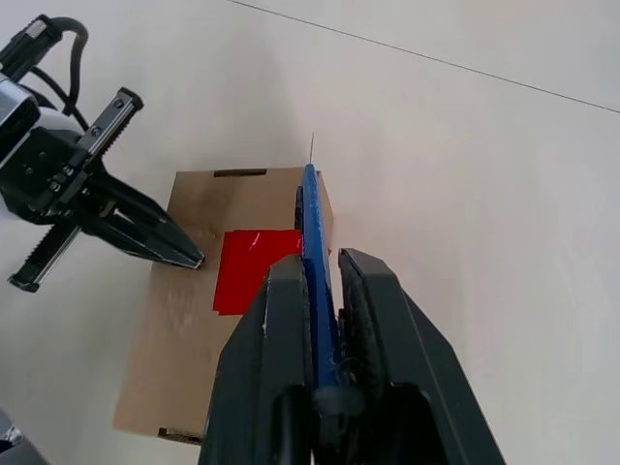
What's the range from the camera to the spot at pixel (347,285) in cm?
Roughly 8 cm from the viewpoint.
Give the depth of the spot at pixel (237,240) relative to the camera. I need it in cm.
Depth: 21 cm.
When you look at this photo, can you tell me which of the two, the spot at pixel (34,427) or the spot at pixel (129,226), is positioned farther away from the camera that took it?
The spot at pixel (34,427) sits farther back.
Estimate the distance between the camera and the spot at pixel (193,189). I need it in cm.
Approximately 23 cm.
The spot at pixel (360,113) and the spot at pixel (303,278): which one is nearer to the camera?
The spot at pixel (303,278), I think.
